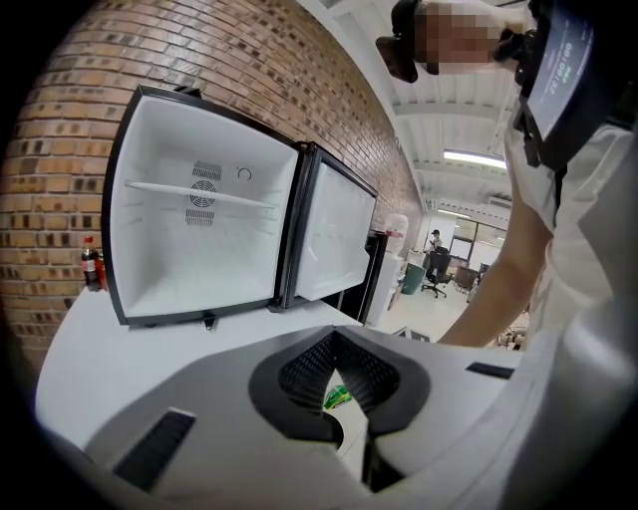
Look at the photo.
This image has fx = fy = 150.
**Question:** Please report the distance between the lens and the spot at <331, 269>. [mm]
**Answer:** roughly 529 mm

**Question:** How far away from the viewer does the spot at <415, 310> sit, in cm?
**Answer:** roughly 206.2 cm

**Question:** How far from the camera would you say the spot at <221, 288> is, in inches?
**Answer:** roughly 14.5 in

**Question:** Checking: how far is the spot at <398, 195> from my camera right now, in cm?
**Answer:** roughly 222.3 cm

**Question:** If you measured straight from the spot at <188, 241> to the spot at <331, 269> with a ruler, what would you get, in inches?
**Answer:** roughly 18.9 in

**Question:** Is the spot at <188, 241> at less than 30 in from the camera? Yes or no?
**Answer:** yes

